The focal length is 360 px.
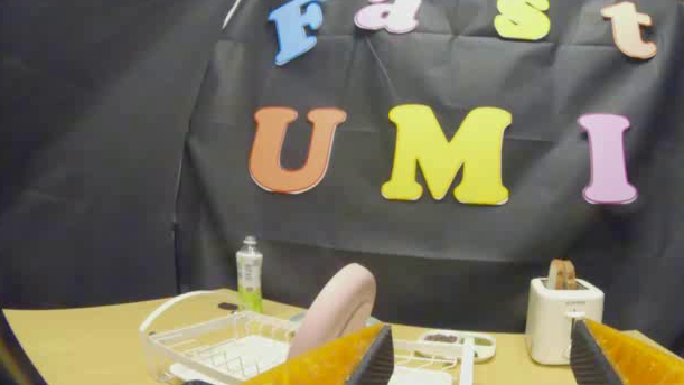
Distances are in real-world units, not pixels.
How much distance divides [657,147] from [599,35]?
19.04 inches

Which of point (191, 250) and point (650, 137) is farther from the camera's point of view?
point (191, 250)

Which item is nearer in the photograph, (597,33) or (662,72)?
(662,72)

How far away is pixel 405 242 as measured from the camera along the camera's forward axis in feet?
2.983

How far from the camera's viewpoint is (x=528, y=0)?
0.949 metres

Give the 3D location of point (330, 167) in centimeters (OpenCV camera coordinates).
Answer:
(-3.3, -7.9, 101.8)

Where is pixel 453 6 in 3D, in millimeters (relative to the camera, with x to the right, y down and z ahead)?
(313, -718, 1018)

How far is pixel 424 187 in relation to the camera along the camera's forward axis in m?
0.934

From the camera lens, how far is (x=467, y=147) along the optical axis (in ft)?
3.016

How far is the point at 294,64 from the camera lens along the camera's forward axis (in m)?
1.128

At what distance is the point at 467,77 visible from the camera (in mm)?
962

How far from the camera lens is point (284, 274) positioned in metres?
0.994

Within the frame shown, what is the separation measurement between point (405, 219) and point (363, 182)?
16.3cm

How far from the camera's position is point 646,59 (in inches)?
30.27

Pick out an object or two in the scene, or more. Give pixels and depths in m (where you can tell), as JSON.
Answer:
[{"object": "bottle", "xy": [249, 273], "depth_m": 0.738}, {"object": "pink plate", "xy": [335, 309]}, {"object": "white toaster", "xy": [561, 318], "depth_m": 0.459}]

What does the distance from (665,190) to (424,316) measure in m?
0.785

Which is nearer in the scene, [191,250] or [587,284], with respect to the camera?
[587,284]

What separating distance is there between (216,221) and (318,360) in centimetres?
104.8
